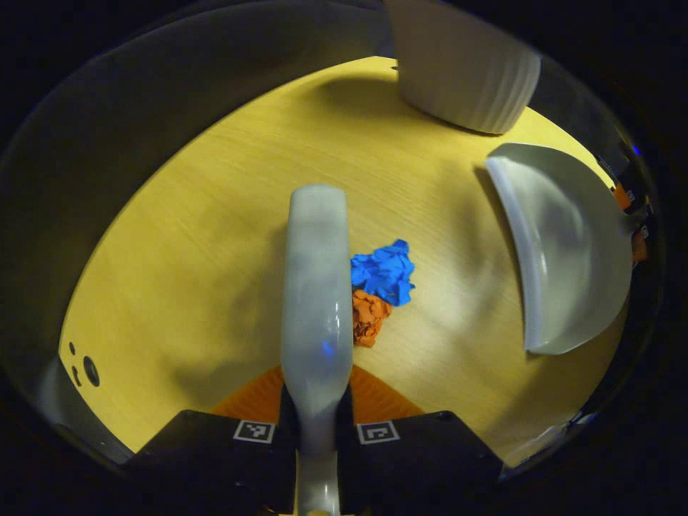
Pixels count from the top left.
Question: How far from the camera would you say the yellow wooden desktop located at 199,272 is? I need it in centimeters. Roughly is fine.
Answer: Roughly 16 cm.

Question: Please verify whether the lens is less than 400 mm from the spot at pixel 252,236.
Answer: Yes.

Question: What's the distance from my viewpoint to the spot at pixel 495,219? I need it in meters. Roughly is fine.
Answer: Roughly 0.18 m.

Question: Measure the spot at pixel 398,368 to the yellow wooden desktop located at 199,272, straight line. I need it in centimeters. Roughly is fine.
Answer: Roughly 18 cm.

